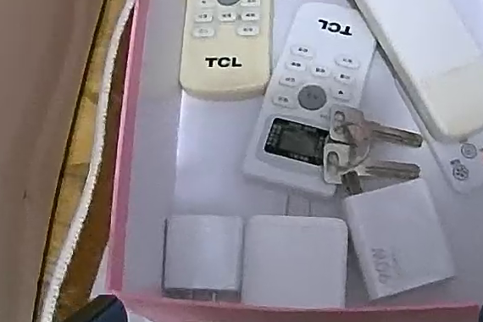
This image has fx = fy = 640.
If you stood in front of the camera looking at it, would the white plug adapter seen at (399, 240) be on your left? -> yes
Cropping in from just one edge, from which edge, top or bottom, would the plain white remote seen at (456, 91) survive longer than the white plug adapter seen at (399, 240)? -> bottom
